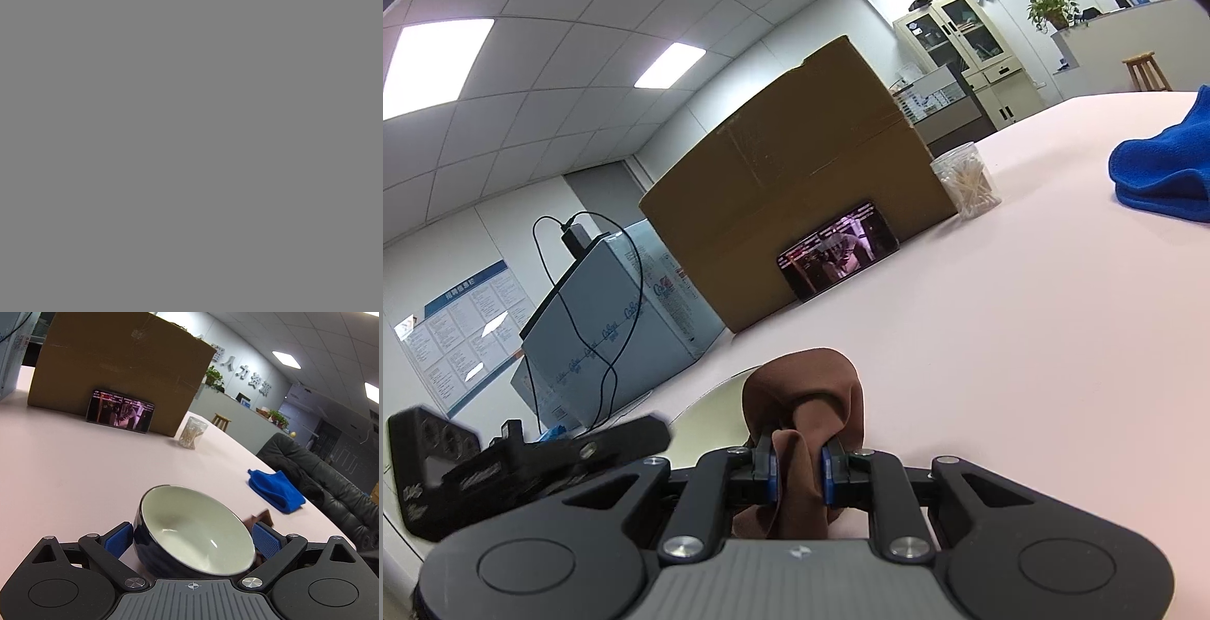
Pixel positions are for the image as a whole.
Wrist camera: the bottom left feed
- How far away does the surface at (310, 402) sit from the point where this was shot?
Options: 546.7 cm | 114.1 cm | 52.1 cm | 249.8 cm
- 546.7 cm
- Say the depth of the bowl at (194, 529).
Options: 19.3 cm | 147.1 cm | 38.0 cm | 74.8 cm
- 19.3 cm
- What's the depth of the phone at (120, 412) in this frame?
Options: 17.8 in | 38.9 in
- 17.8 in
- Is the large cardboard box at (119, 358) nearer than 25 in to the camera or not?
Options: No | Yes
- Yes
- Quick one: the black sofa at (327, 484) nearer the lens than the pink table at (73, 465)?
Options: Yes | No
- No
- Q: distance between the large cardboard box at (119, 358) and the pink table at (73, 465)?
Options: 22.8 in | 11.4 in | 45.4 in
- 11.4 in
